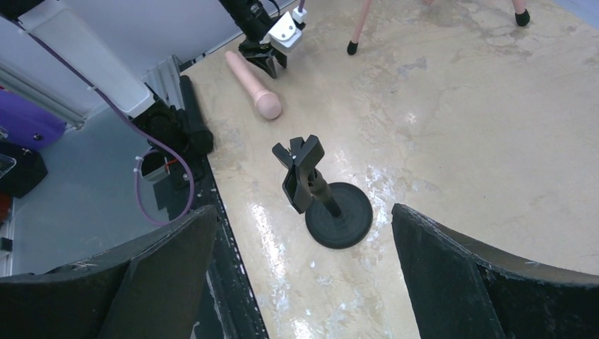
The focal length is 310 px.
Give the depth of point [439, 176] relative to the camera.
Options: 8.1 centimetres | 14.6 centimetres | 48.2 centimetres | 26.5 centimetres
48.2 centimetres

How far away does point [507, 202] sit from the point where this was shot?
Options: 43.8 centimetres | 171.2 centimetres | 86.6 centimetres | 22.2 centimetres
43.8 centimetres

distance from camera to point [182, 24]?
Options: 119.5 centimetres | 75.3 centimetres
75.3 centimetres

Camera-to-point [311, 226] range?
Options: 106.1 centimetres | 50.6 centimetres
50.6 centimetres

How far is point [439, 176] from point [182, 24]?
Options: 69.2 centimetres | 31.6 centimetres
69.2 centimetres

